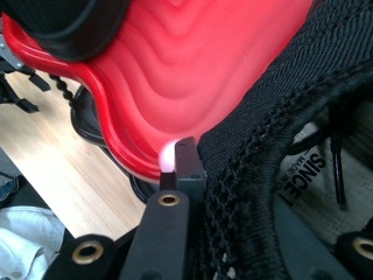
Seen from the camera, which is farther off, the surface at (93, 130) or the surface at (7, 159)?
=> the surface at (7, 159)
Which lies at the greater depth: the surface at (318, 83) or the surface at (260, 41)?
=> the surface at (260, 41)
Checking: how far is the surface at (318, 83) from the surface at (98, 183)?
=> 0.496 m
The surface at (98, 183) closer than 0.84 m to the lens? Write 1 for yes and 0 for no.
=> 1
Say how far the surface at (260, 41) is from the surface at (8, 145).
=> 0.557 m
Report the depth value at the surface at (8, 145).
=> 0.527 m
What depth would a depth sensor at the camera report for the surface at (189, 168)?
=> 0.091 m
